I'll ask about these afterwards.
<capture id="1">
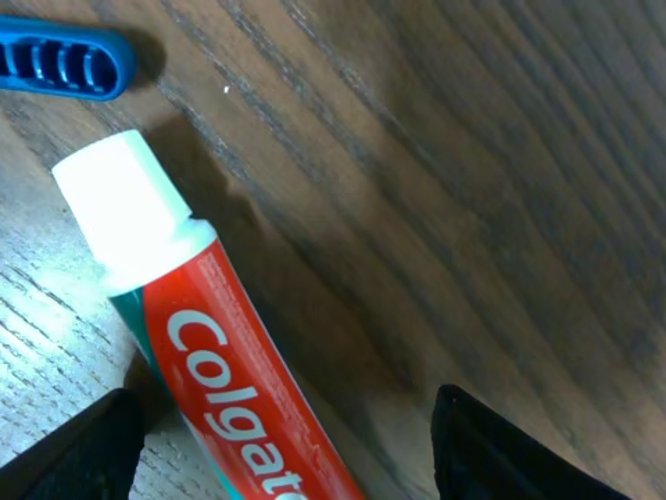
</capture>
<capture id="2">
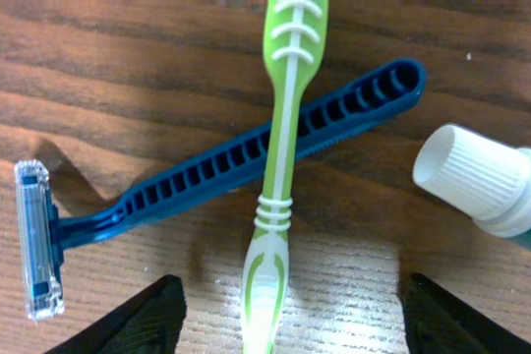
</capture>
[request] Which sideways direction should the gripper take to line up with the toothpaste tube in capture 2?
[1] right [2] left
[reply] [1]
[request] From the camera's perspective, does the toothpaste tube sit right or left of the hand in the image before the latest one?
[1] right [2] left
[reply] [2]
